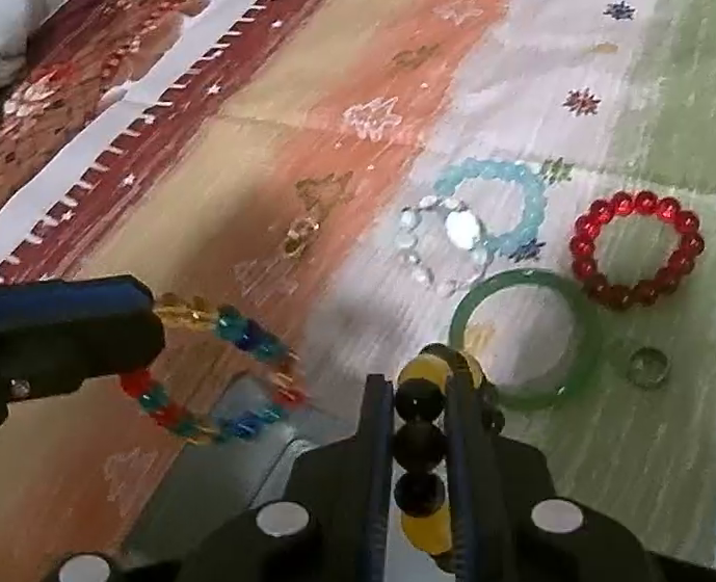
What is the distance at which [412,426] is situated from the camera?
4.54 inches

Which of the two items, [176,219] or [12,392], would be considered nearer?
[12,392]

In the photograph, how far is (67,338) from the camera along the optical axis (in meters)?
0.143

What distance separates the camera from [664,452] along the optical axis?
0.247 m

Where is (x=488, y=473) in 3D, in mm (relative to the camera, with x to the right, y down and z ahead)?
(19, 27, 90)

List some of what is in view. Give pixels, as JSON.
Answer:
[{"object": "multicolour bead bracelet", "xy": [226, 376]}]

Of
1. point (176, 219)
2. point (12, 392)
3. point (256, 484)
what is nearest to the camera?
point (12, 392)

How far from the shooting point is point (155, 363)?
1.130 feet

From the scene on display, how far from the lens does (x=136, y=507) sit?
0.972ft

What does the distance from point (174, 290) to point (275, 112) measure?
16.1 cm

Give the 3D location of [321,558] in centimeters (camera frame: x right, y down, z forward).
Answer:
(-0.5, 3.4, 7.7)

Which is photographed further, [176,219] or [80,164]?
[80,164]

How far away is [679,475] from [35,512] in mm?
326

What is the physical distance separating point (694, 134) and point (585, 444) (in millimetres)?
202

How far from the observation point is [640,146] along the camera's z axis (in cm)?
34.2

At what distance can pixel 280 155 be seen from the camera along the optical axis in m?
0.427

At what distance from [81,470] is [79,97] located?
1.269 feet

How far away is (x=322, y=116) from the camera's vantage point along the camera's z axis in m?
0.438
